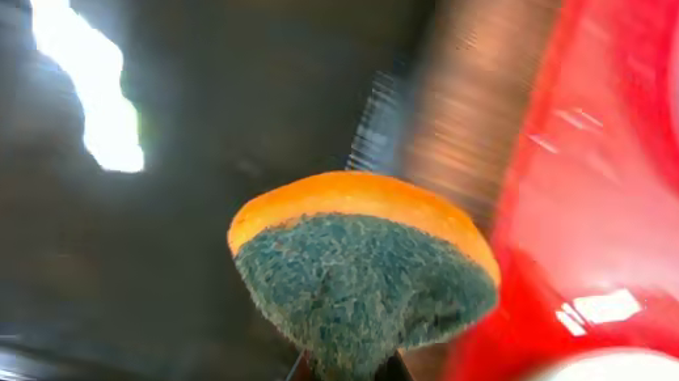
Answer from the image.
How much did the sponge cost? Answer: I can't tell its price from the photo.
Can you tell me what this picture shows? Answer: A sponge with an orange layer and a grey-green layer is squeezed at the bottom of the view, with a shiny dark surface on the left and a glossy red object on the right, both blurry.
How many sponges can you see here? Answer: Just one.
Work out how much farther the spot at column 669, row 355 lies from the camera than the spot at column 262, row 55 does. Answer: 1.2 inches
